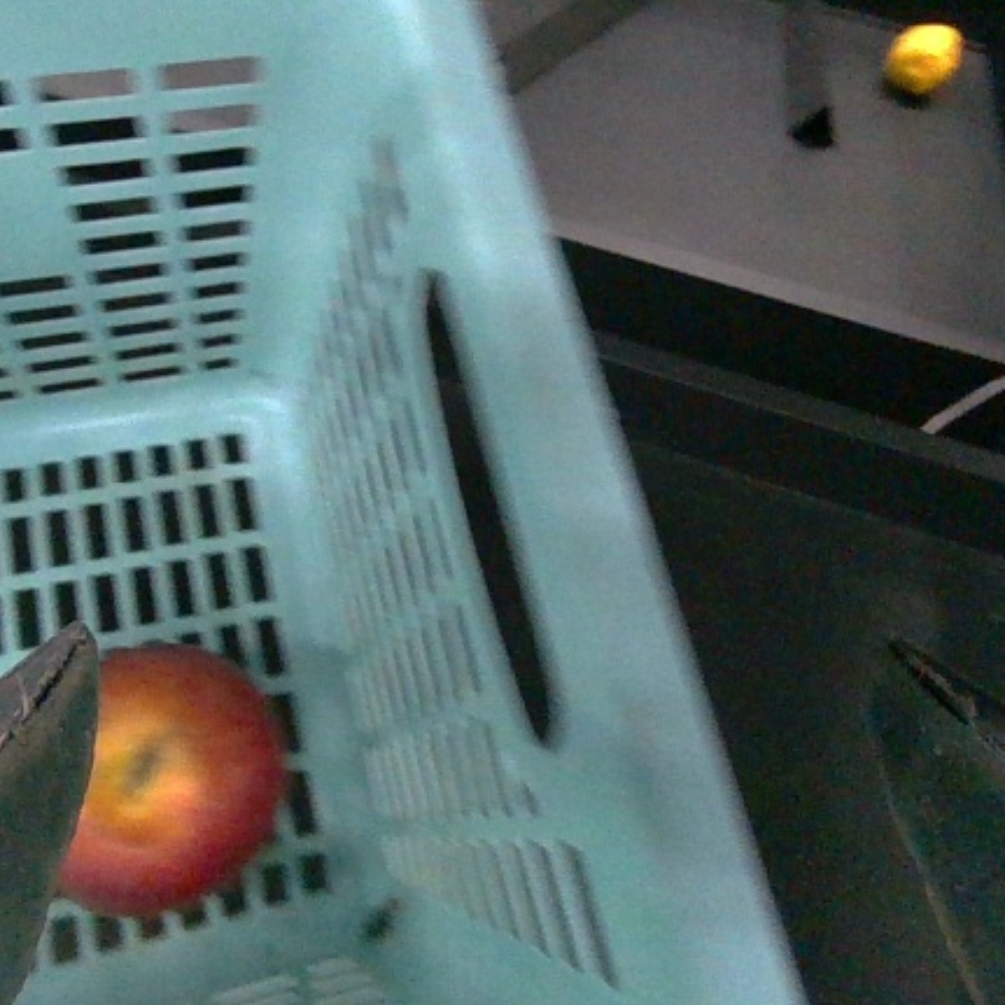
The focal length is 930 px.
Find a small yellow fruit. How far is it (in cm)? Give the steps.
Position in the image: (922, 57)
Edges: (923, 26), (923, 94)
Size in pixels = 94 − 26 = 68 px
True size ≈ 7.1 cm
Distance = focal length × true size / size in pixels = 930 × 7.1 / 68 = 97.1 cm
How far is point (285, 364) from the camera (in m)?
0.348
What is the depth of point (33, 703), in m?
0.082
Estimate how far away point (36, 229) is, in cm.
26.1
